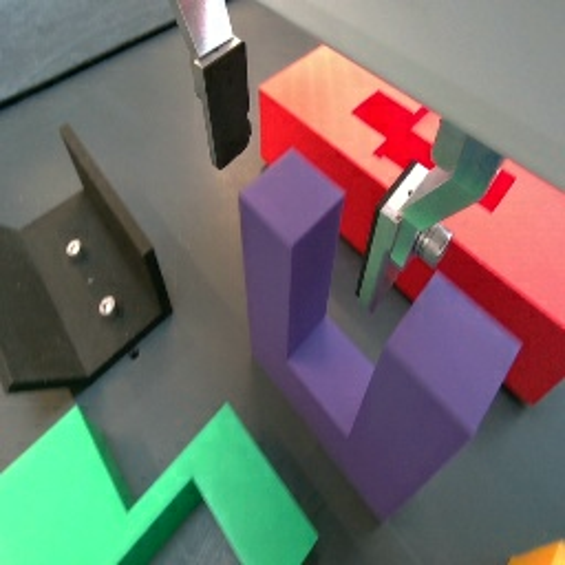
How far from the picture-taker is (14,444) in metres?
0.19

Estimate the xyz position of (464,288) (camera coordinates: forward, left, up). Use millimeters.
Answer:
(192, -106, -2)

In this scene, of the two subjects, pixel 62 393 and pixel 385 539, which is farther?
pixel 62 393

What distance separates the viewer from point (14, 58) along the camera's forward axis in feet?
1.11

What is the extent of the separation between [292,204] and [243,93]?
46mm

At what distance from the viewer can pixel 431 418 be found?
103 mm

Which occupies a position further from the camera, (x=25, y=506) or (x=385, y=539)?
(x=385, y=539)

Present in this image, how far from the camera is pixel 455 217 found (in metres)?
0.19

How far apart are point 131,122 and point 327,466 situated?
0.945ft

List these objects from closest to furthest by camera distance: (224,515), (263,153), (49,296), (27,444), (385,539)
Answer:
(224,515), (385,539), (27,444), (49,296), (263,153)

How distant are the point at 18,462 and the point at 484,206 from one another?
0.939 feet

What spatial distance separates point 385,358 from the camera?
10.7 centimetres

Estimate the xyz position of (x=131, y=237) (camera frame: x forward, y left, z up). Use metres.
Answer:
(0.192, 0.081, 0.019)

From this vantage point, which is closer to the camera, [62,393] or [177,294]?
[62,393]

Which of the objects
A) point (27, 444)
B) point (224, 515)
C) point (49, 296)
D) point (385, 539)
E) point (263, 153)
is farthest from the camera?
point (263, 153)

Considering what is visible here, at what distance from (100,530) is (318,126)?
20.7 cm

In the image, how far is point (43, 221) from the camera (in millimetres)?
256

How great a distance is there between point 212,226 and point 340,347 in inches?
5.21

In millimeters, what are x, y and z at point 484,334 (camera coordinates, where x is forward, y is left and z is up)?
(105, -64, -12)

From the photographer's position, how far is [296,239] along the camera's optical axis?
0.12 m

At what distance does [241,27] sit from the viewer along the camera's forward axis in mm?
414

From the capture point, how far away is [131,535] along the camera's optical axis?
142mm

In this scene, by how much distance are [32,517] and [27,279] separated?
0.12 metres
